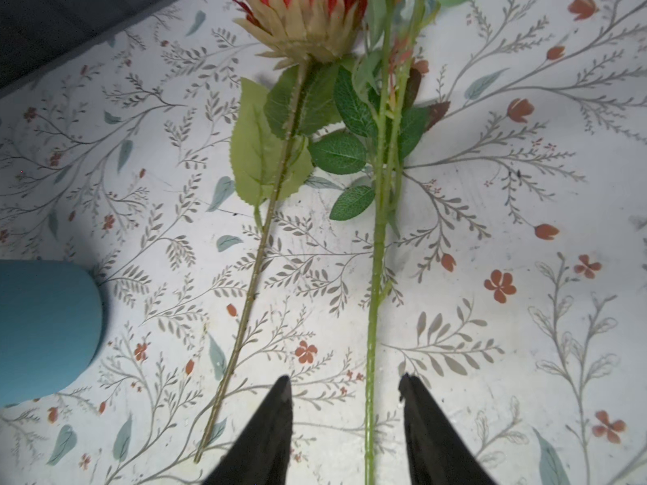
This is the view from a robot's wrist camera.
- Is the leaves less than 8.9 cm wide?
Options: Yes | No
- Yes
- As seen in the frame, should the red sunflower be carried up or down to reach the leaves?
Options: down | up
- down
